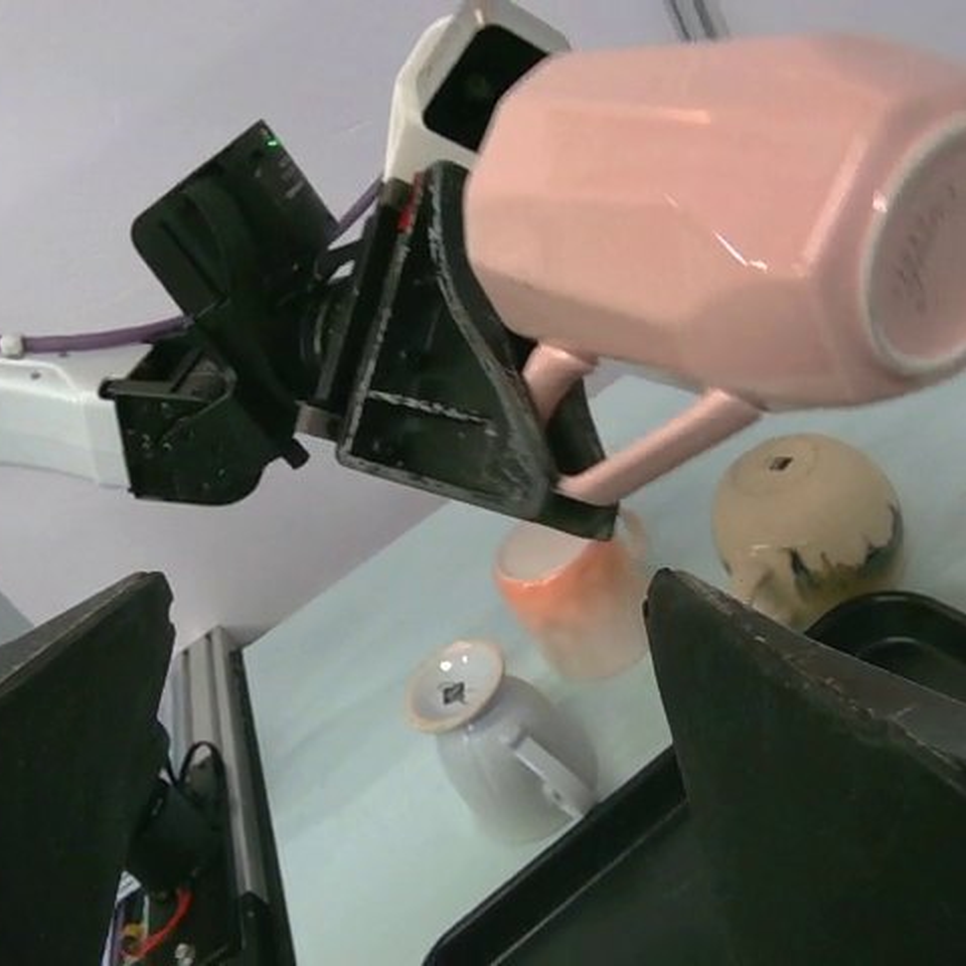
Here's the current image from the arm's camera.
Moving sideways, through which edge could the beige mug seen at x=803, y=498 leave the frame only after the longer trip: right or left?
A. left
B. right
A

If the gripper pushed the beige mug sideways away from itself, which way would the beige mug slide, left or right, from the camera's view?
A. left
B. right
B

